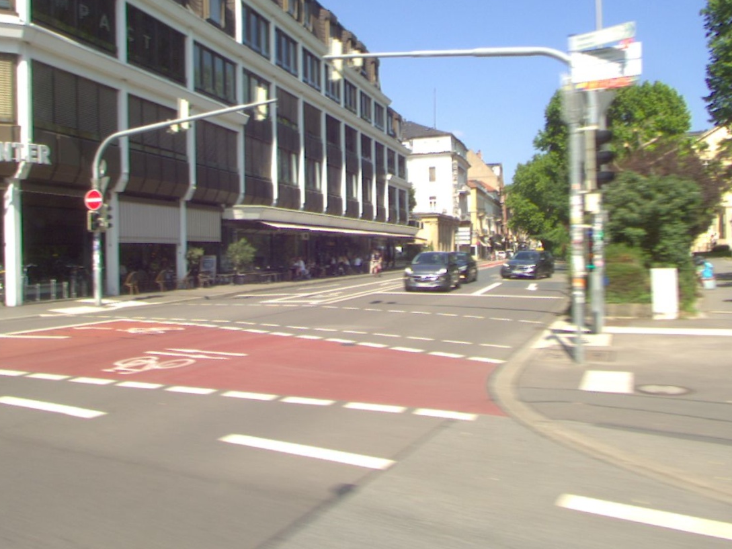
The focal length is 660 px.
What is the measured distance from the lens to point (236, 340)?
37.6ft

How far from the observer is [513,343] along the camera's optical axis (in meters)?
11.8

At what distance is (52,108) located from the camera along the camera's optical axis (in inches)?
795

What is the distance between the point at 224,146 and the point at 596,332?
886 inches

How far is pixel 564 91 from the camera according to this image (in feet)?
28.3

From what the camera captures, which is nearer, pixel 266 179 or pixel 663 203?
pixel 663 203

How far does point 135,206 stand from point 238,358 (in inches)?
685

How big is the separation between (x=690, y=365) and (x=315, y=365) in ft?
16.9

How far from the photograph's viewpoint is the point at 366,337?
39.9 feet

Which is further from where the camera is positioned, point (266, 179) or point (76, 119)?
point (266, 179)

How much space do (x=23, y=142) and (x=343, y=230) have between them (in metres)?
25.6

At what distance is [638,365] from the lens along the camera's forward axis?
9.49m

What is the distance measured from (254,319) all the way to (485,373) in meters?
7.35

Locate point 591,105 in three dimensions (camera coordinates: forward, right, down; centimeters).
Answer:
(1253, 418, -303)

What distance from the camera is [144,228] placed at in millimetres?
25604

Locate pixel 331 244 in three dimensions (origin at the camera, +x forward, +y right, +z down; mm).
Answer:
(47895, -2565, -2132)

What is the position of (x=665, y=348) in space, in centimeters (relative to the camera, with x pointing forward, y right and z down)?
(1085, 471, 112)

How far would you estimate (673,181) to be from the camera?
53.3ft

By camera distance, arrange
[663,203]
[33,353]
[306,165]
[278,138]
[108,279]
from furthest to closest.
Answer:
1. [306,165]
2. [278,138]
3. [108,279]
4. [663,203]
5. [33,353]

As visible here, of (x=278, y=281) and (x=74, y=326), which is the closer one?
(x=74, y=326)

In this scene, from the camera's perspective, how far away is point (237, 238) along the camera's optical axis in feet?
121

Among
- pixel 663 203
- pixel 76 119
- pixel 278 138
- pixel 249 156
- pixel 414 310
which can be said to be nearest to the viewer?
pixel 663 203

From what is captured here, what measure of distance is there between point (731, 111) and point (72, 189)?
212ft
